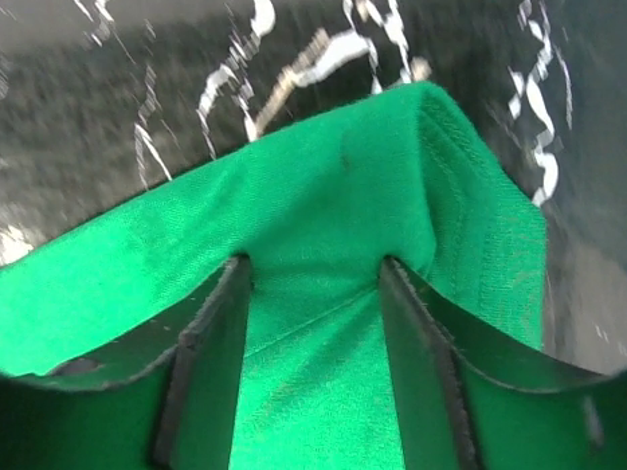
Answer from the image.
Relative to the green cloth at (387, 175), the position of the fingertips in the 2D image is lower.
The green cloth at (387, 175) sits 3.4 cm from the gripper's fingertips.
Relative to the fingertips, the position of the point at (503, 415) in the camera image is lower.
